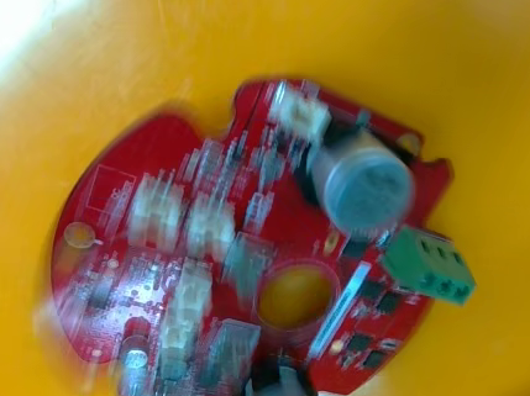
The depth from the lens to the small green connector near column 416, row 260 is 4.2 inches.
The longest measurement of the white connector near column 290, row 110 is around 0.5 inches.
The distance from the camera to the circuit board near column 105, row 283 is 4.3 inches.
